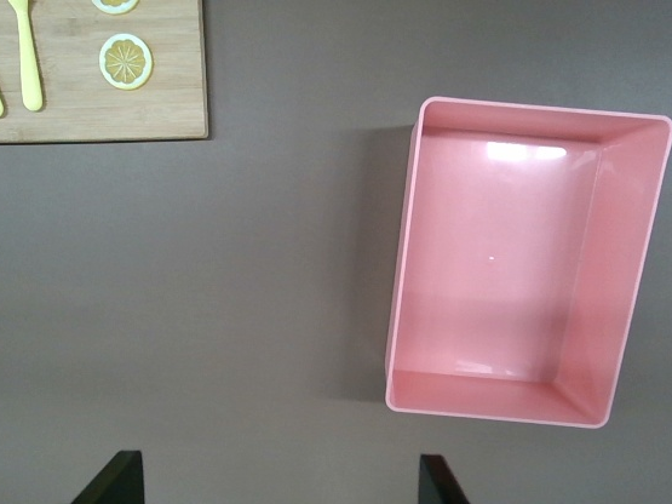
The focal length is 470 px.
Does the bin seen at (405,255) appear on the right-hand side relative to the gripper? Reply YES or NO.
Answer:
YES
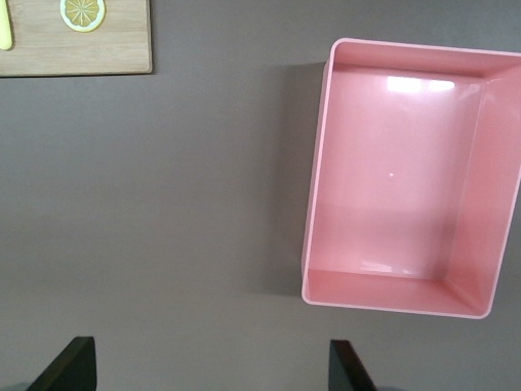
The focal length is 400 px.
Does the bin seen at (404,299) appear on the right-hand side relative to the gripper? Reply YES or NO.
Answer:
YES
